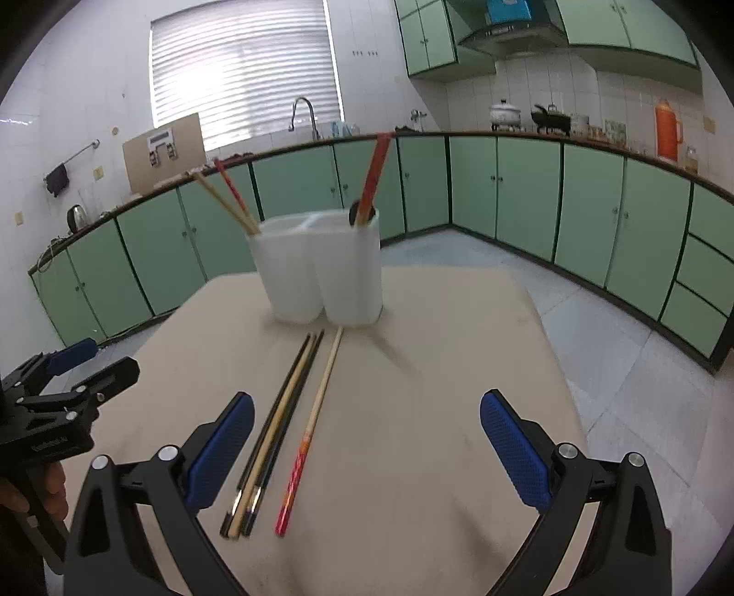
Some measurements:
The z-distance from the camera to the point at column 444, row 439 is 19.6 centimeters.
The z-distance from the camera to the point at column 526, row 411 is 20.0 centimeters.
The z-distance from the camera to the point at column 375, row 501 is 16.1 centimeters.
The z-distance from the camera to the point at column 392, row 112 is 198.1 centimeters.
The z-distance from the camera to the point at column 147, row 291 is 133.2 centimeters.
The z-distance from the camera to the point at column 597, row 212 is 97.2 centimeters.
